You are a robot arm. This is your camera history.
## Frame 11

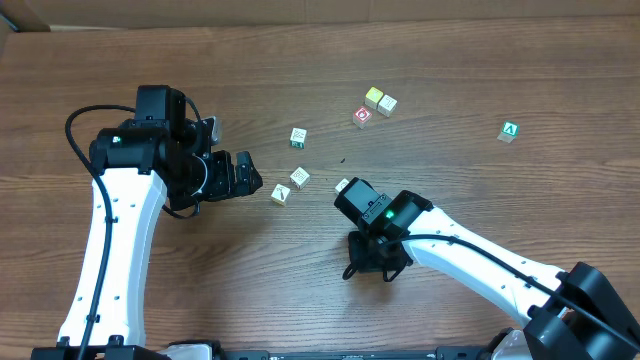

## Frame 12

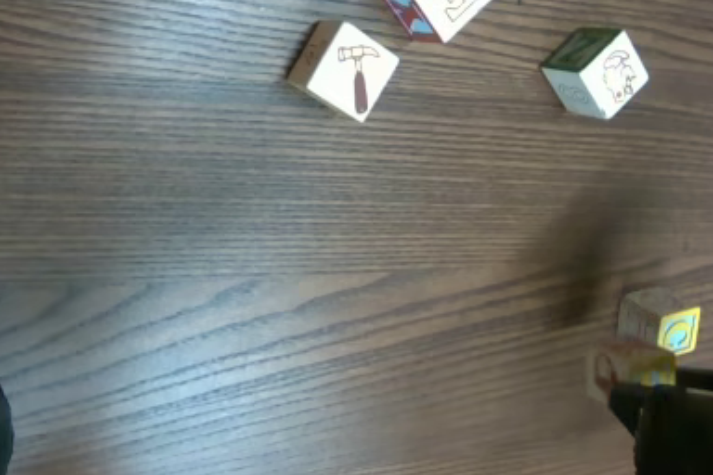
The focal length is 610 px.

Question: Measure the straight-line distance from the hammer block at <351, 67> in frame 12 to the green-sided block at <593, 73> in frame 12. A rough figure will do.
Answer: 12 cm.

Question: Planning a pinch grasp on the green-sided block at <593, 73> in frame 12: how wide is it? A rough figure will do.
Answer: 4 cm.

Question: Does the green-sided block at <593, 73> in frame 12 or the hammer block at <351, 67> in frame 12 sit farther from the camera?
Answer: The green-sided block.

